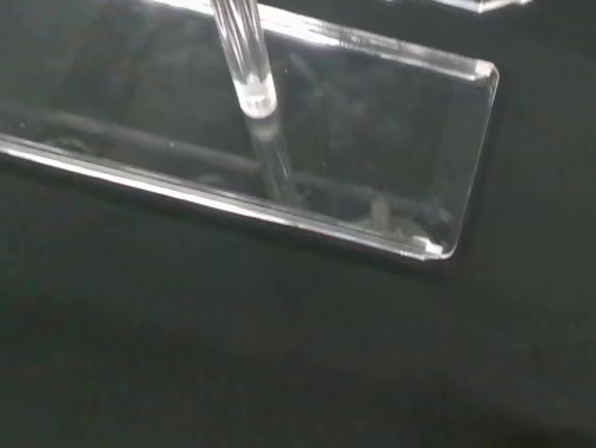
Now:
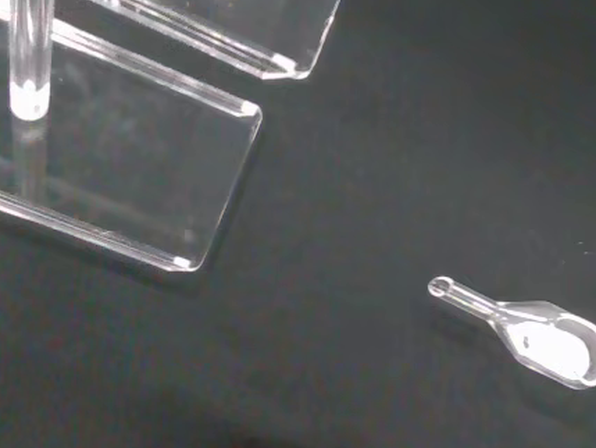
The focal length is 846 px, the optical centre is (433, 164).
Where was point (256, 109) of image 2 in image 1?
[491, 67]
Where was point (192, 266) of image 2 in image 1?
[445, 252]
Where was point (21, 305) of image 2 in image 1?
[281, 310]
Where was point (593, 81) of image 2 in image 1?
out of view
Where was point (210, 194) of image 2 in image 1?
[453, 168]
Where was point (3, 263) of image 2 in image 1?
[258, 269]
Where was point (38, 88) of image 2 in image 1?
[261, 81]
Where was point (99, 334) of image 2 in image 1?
[362, 333]
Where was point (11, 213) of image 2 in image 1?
[256, 216]
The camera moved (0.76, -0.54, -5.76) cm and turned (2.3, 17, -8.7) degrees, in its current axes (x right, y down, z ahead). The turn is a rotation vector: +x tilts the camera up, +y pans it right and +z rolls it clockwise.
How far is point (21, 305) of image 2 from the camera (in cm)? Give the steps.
Match in image 1: (281, 310)
Lens distortion: too large to triangulate
Depth by eye: about 36.6 cm
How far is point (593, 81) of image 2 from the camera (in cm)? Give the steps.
Match in image 1: out of view, so can't triangulate
Depth by eye: about 55.2 cm
